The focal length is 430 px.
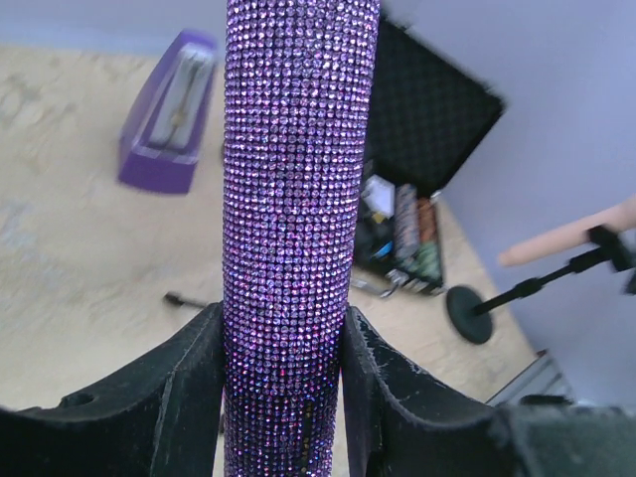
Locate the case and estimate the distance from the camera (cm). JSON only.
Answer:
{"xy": [435, 109], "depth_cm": 74.5}

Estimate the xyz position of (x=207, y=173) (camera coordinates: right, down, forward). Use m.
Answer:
(-0.160, -0.094, 0.614)

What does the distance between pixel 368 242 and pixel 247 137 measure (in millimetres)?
598

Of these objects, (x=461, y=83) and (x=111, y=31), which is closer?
(x=111, y=31)

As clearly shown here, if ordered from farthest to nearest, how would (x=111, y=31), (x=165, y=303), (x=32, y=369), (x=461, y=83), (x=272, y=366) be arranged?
(x=461, y=83), (x=111, y=31), (x=165, y=303), (x=32, y=369), (x=272, y=366)

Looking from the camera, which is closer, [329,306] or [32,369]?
[329,306]

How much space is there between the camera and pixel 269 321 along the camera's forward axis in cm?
11.0

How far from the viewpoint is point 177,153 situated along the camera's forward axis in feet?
1.715

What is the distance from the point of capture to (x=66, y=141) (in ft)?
1.706

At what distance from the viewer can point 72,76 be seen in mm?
571

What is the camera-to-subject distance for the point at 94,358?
0.424 meters

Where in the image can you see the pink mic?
(589, 227)

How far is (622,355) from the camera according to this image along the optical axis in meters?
0.740

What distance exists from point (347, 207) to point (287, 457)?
6.9cm

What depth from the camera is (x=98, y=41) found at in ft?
2.049

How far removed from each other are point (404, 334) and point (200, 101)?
1.467ft

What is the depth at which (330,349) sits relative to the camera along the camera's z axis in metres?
0.117

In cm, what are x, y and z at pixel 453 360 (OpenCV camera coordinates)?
(22.1, 19.8, 69.8)

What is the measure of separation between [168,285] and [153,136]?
17.7 centimetres
